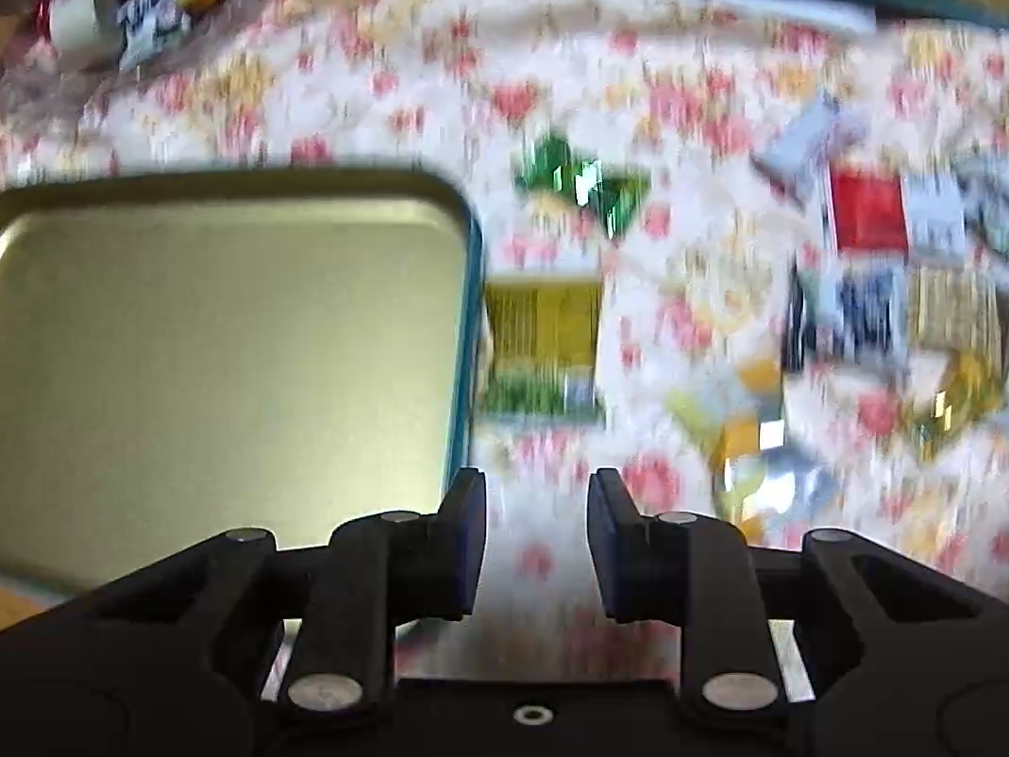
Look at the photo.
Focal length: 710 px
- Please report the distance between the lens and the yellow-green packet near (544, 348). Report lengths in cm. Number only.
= 29.3
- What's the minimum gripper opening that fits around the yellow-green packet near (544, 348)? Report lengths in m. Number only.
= 0.044
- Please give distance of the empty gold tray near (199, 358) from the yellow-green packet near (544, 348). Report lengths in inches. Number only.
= 6.5
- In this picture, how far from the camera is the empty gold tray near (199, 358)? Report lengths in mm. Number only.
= 308
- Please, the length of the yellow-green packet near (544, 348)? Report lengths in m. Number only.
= 0.062
